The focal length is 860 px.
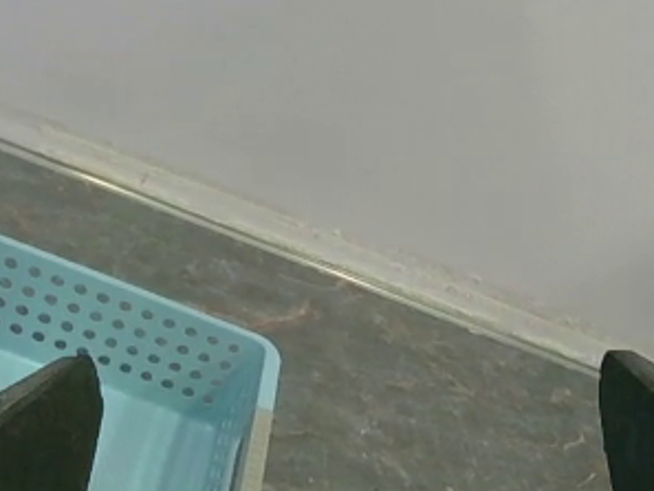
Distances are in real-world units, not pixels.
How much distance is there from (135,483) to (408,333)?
0.330 m

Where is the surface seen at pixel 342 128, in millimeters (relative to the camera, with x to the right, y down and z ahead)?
(15, -107, 793)

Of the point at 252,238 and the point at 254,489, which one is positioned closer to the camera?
the point at 254,489

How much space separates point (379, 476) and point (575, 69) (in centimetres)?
39.4

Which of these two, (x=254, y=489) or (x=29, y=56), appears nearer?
(x=254, y=489)

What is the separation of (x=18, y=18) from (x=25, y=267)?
302 mm

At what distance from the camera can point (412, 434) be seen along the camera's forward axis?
26.80 inches

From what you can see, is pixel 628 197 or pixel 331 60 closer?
pixel 331 60

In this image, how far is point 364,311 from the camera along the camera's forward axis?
79.1cm

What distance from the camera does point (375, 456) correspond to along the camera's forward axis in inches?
25.36

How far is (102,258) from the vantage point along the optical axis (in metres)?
0.696

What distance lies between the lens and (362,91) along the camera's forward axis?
2.535 ft

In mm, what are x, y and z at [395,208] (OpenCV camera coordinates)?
(67, -36, 835)

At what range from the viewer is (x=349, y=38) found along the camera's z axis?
748 millimetres

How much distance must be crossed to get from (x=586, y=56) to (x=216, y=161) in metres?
0.349

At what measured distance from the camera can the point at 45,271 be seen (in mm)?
544

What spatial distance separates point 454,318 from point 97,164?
370 mm

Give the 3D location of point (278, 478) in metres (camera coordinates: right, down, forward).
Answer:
(-0.033, 0.159, 0.585)

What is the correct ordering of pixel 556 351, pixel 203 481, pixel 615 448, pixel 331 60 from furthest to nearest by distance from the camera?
pixel 556 351 > pixel 331 60 > pixel 203 481 > pixel 615 448

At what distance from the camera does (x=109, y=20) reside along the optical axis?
0.746 metres

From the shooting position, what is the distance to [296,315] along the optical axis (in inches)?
29.21

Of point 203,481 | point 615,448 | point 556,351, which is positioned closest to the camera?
point 615,448

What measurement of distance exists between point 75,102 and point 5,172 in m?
0.095
